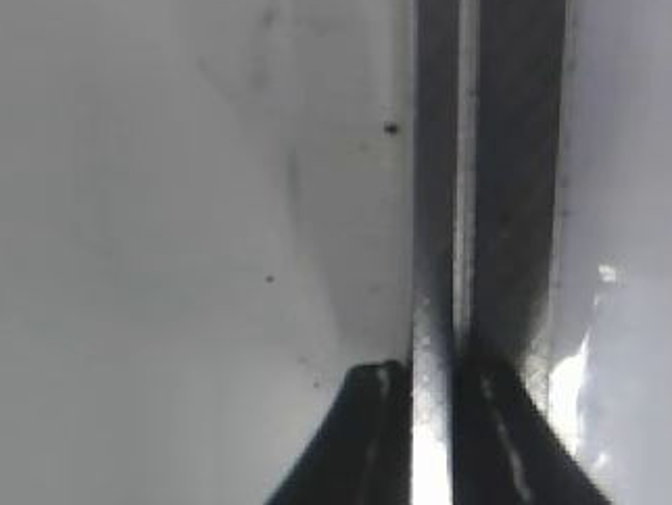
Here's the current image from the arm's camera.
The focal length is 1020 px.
1. How far does point (40, 7) lie from the point of view of this shot?
[A] 52 millimetres [B] 107 millimetres
B
2. Please report the distance between the lens and point (199, 366).
[A] 515 millimetres [B] 124 millimetres [C] 253 millimetres
B
3. Could you work out the distance between point (122, 155) and point (199, 366)?
[A] 46 millimetres [B] 27 millimetres
B
4. Say the depth of point (3, 430).
[A] 88 millimetres [B] 40 millimetres [C] 59 millimetres [D] 131 millimetres
D
